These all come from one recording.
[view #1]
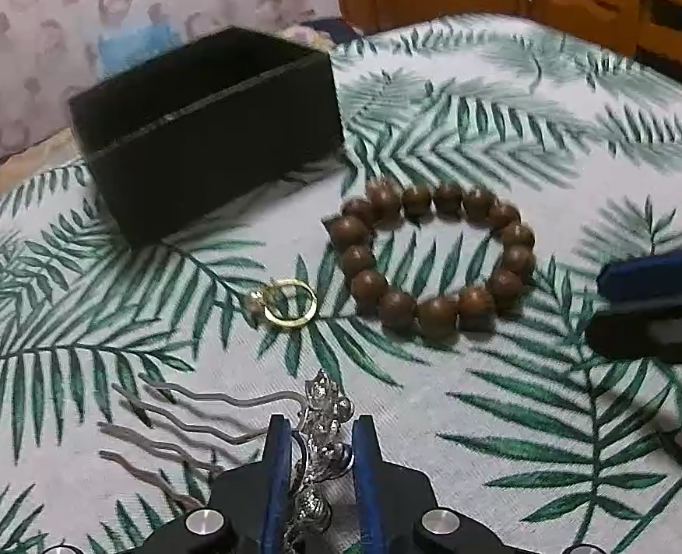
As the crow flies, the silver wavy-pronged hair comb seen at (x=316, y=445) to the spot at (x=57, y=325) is 151 mm.
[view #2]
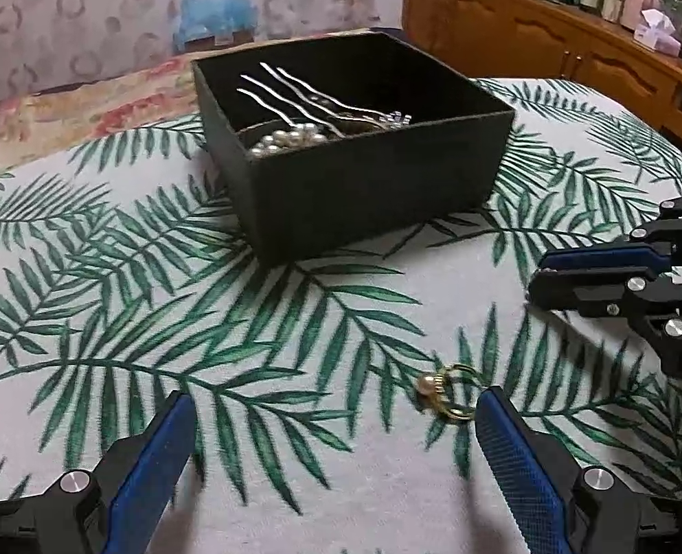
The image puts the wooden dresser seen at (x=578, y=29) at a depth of 1068 mm.
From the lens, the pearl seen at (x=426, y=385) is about 142 mm away.
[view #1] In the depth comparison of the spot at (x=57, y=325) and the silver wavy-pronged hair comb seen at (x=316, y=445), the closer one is the silver wavy-pronged hair comb seen at (x=316, y=445).
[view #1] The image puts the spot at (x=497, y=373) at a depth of 150 mm.
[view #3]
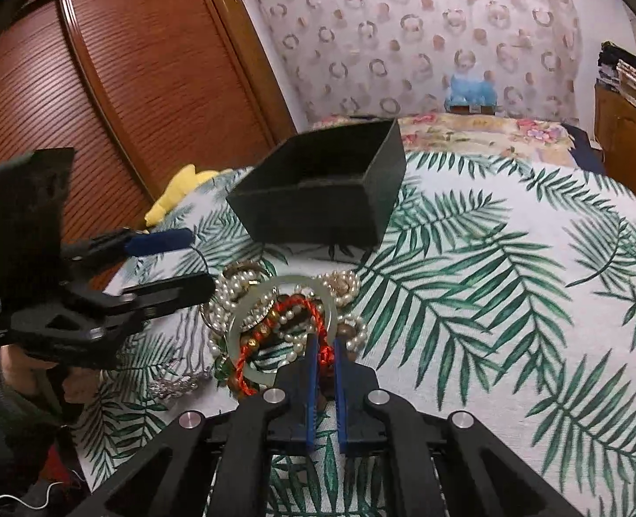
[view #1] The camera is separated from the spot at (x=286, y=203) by 232 mm.
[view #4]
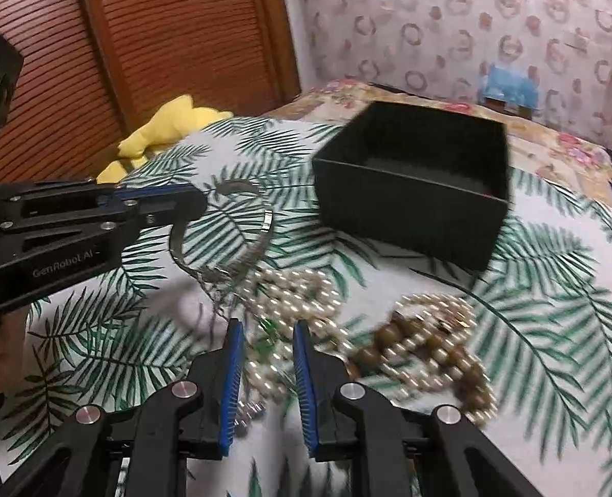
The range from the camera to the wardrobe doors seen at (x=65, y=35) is 532 mm.
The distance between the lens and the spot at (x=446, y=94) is 1718 mm.
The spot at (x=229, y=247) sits 234 mm from the camera.
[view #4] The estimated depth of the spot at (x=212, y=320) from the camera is 186 mm.
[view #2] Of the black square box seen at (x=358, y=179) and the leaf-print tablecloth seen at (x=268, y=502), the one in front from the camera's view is the leaf-print tablecloth.
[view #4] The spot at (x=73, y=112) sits 658 mm from the camera.
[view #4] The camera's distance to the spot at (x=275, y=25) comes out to 1153 mm.
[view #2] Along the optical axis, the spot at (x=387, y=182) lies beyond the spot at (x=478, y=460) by 45 mm.
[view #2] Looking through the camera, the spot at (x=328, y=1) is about 1750 mm away.
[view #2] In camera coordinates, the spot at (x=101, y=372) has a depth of 144 mm.
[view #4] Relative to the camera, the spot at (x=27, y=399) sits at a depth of 139 mm.
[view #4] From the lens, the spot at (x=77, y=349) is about 174 mm away.
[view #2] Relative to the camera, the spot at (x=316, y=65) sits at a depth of 244 mm.
